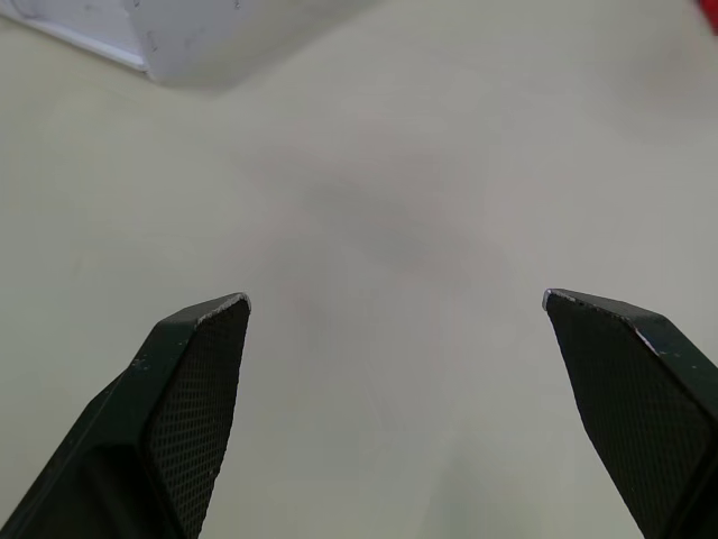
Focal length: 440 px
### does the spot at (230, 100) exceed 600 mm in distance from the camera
No.

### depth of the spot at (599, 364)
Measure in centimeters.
8.0 cm.

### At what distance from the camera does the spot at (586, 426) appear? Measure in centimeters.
8.6 cm.

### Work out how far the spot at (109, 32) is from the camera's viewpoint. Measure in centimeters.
27.4 cm.

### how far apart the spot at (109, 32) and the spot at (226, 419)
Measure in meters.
0.292 m.

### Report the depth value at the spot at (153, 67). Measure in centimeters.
27.4 cm.

